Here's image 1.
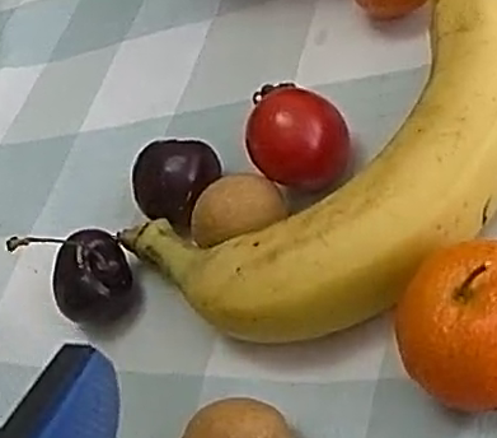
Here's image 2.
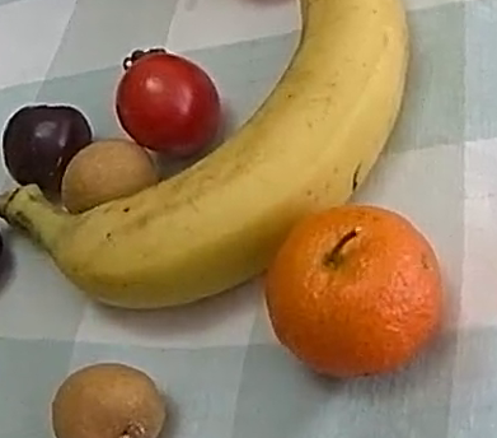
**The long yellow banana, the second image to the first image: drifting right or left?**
right

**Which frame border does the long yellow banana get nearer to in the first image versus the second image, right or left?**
right

